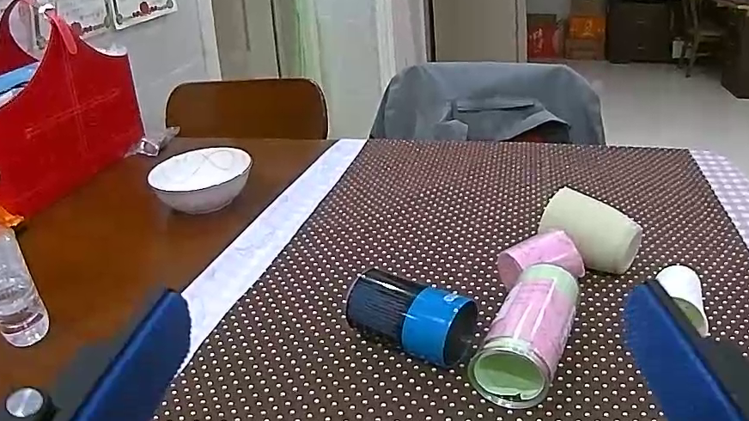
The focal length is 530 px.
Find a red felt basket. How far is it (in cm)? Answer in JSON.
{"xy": [72, 120], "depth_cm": 83.3}
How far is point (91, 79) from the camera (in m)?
0.876
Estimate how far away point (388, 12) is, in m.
2.482
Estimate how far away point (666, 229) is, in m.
0.612
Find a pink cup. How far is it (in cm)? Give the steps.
Position in the image: (554, 248)
Opposite edges: (497, 265), (578, 252)
Size in the image = sqrt((578 - 497)^2 + (265 - 252)^2) = 82 px
True size: about 8.3 cm
Distance = focal length * true size / size in the image = 530 * 8.3 / 82 = 53.6 cm
